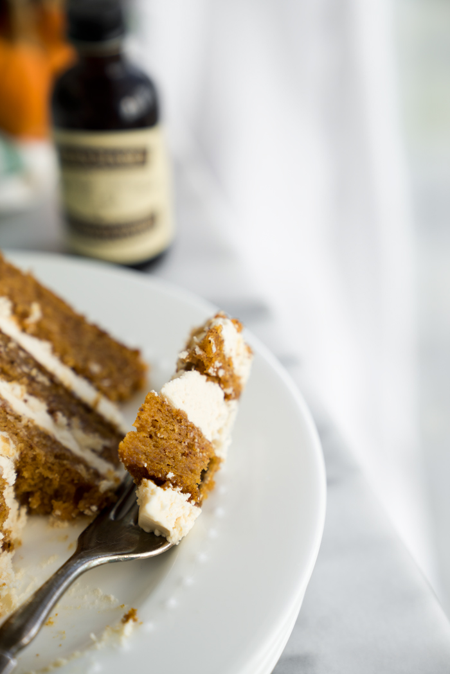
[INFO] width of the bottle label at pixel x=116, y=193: 52 millimetres
